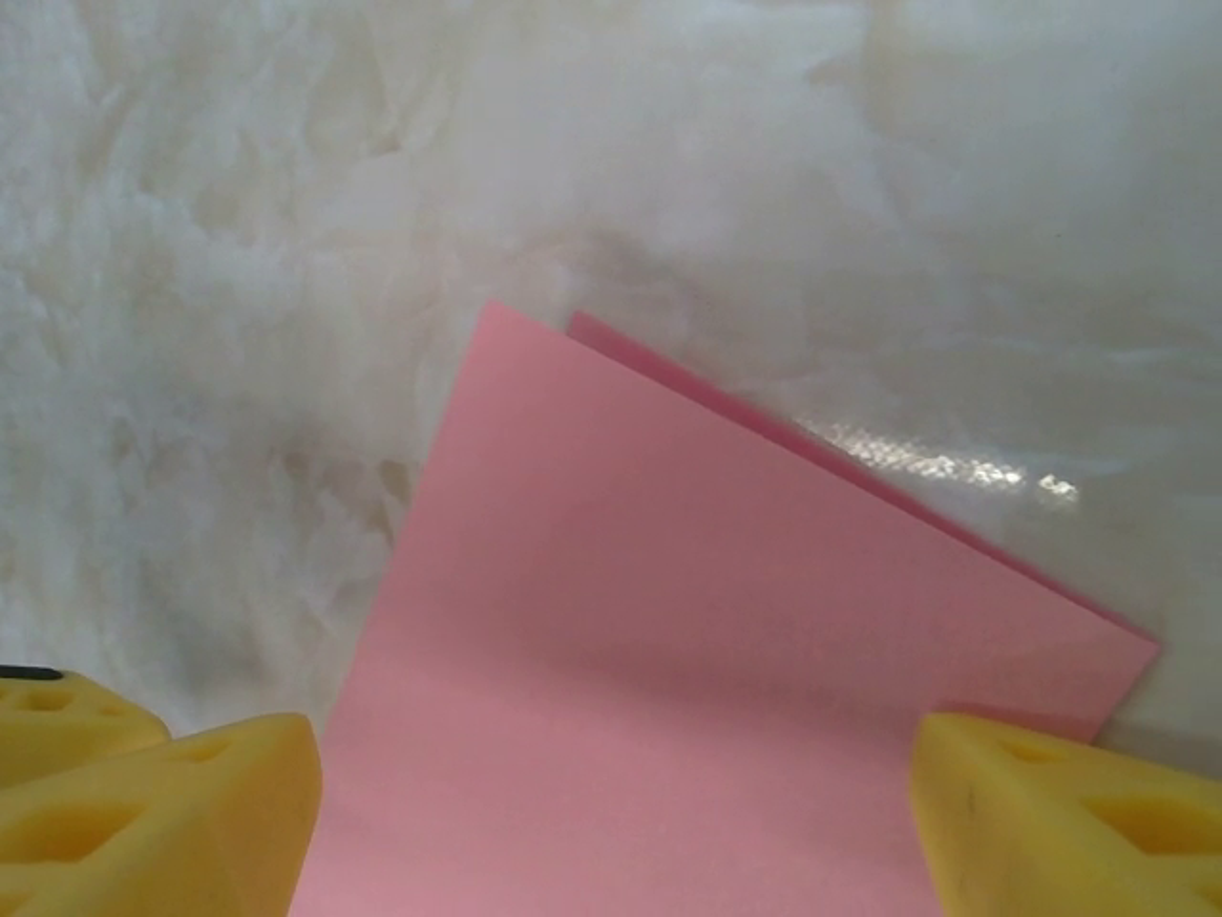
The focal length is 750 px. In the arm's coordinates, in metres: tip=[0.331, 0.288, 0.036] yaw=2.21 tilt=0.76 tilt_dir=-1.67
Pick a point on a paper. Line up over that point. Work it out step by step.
Paper: at (655, 654)
Spot straight below the gripper: (710, 703)
Offset right in the picture ~ -0.009 m
Offset up in the picture ~ 0.006 m
Picture right, in the arm's axes = (cos(yaw), sin(yaw)) = (cos(2.21), sin(2.21)) = (-0.597, 0.803)
Picture up, in the arm's axes = (-sin(yaw), cos(yaw)) = (-0.803, -0.597)
Move = offset right * picture right + offset up * picture up = -0.009 * (-0.597, 0.803) + 0.006 * (-0.803, -0.597) = (0.001, -0.011) m
Target = tip + move = (0.331, 0.288) + (0.001, -0.011) = (0.332, 0.277) m
Length of the move = sqrt(0.001**2 + (-0.011)**2) = 0.011 m
Lined up already (within 0.02 m)? 0.011 < 0.02, so yes
